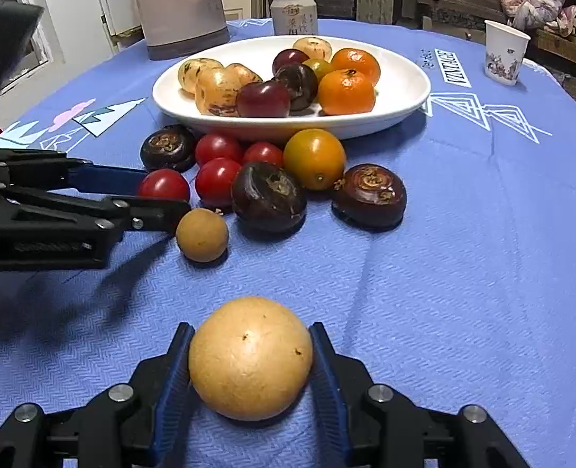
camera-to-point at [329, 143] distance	7.1 inches.
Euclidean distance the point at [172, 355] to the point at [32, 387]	4.0 inches.
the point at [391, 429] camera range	2.5 inches.
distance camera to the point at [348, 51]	10.3 inches.
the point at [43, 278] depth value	6.4 inches.
